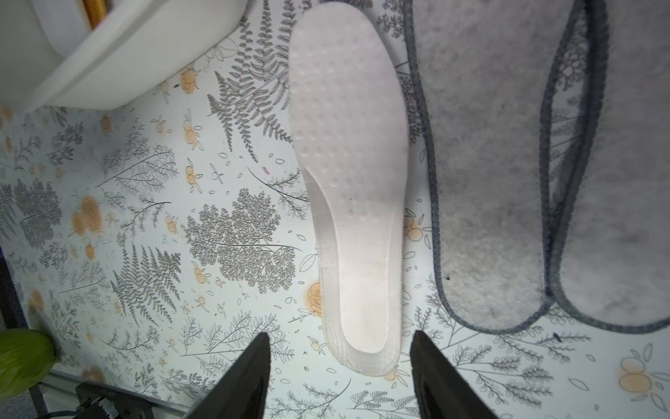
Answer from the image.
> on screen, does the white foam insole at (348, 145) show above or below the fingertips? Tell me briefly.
In the picture, the white foam insole at (348, 145) is above the fingertips.
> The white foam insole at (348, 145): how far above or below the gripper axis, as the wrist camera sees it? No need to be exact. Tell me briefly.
Around 5cm up, I think.
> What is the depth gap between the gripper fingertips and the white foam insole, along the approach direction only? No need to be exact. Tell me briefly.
The white foam insole: 10cm.
